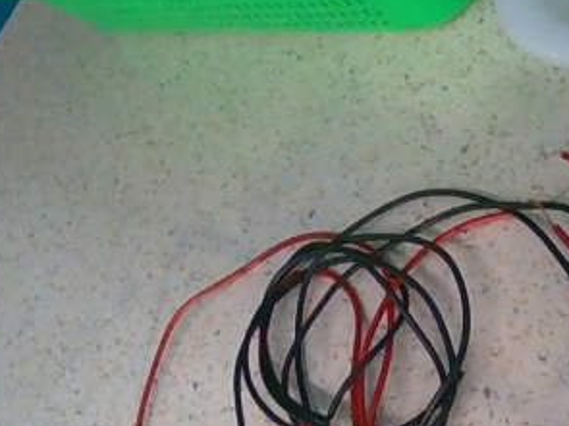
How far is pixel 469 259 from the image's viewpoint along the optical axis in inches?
12.85

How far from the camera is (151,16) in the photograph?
485 mm

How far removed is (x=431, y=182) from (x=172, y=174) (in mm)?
172

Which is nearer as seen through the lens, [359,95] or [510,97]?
[510,97]

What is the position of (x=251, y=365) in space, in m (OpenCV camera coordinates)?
(-0.016, 0.075, 0.369)

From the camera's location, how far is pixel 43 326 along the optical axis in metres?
0.47

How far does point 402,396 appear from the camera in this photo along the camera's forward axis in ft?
1.04

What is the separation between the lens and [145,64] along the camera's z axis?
52.4cm

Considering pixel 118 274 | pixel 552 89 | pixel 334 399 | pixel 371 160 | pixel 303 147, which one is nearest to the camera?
pixel 334 399

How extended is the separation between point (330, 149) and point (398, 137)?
39 millimetres

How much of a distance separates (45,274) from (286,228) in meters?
0.18

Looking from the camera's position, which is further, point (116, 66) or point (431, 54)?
point (116, 66)

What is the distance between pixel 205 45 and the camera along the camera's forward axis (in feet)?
1.63

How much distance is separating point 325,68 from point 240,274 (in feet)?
0.41

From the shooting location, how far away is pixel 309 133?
0.41m

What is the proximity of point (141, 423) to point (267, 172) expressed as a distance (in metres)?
0.15

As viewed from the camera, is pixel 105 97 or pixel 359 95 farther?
pixel 105 97

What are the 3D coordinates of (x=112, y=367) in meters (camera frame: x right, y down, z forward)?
(-0.093, 0.085, 0.423)

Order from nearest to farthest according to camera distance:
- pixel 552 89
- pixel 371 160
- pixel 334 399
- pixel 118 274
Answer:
pixel 334 399
pixel 552 89
pixel 371 160
pixel 118 274

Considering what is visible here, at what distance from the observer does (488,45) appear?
37.0cm

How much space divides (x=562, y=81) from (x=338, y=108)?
0.12m

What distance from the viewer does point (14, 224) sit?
1.746 ft

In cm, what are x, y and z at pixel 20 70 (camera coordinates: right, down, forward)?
(-20.0, -10.8, 61.4)
